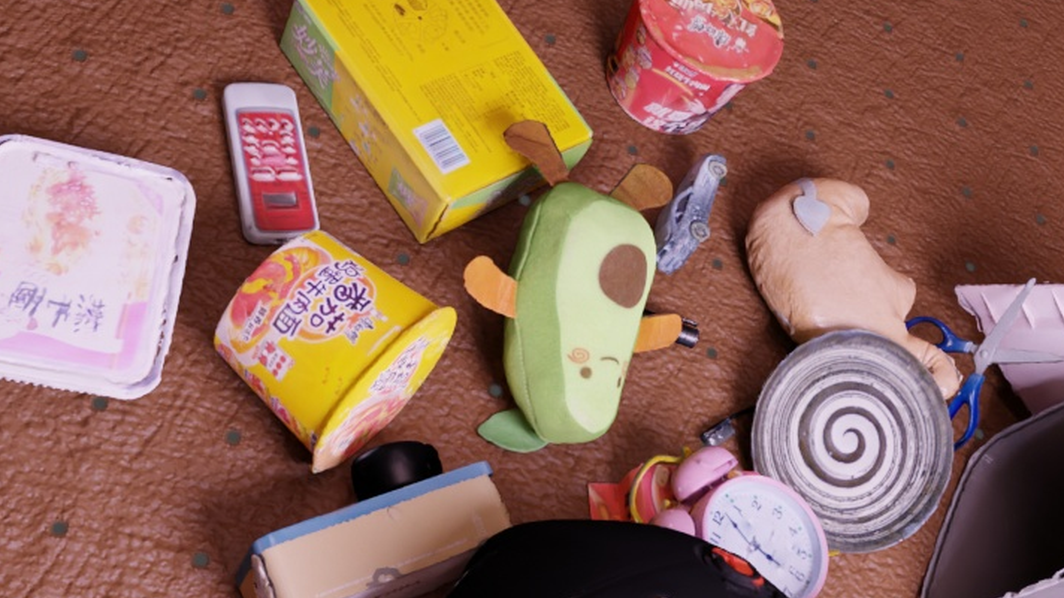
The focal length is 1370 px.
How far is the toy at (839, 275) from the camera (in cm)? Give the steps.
Edges: (827, 177), (948, 398)
Physical size ≈ 21.4 cm
Size in pixels = √((948 − 827)² + (398 − 177)²) = 252 px
Depth = focal length × physical size / size in pixels = 1370 × 21.4 / 252 = 116.3 cm
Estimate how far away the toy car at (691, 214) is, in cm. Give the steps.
Edges: (726, 163), (656, 265)
Physical size ≈ 10.4 cm
Size in pixels = √((726 − 656)² + (265 − 163)²) = 124 px
Depth = focal length × physical size / size in pixels = 1370 × 10.4 / 124 = 114.9 cm
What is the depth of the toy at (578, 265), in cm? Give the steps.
Edges: (532, 119), (532, 452)
Physical size ≈ 24.9 cm
Size in pixels = 452 − 119 = 333 px
Depth = focal length × physical size / size in pixels = 1370 × 24.9 / 333 = 102.4 cm
